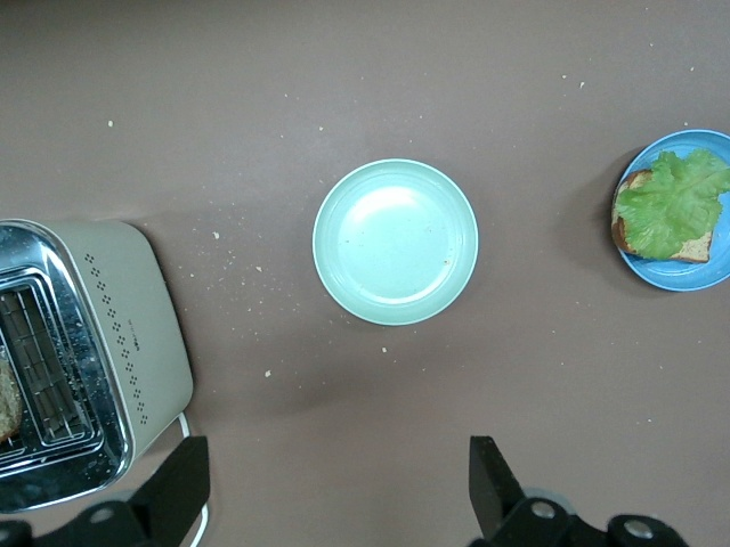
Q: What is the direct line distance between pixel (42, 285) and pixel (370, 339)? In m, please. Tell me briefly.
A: Pixel (370, 339) lies at a distance from pixel (42, 285) of about 0.346 m.
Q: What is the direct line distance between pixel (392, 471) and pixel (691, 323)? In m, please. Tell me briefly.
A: Pixel (691, 323) lies at a distance from pixel (392, 471) of about 0.443 m.
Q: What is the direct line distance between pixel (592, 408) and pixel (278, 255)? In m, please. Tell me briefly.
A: Pixel (278, 255) lies at a distance from pixel (592, 408) of about 0.460 m.
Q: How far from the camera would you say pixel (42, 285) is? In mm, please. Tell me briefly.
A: The distance from the camera to pixel (42, 285) is 358 mm.
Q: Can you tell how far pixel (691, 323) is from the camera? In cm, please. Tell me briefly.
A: Looking through the camera, pixel (691, 323) is about 58.1 cm away.
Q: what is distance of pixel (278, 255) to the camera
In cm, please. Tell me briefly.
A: The distance from the camera to pixel (278, 255) is 54.6 cm.
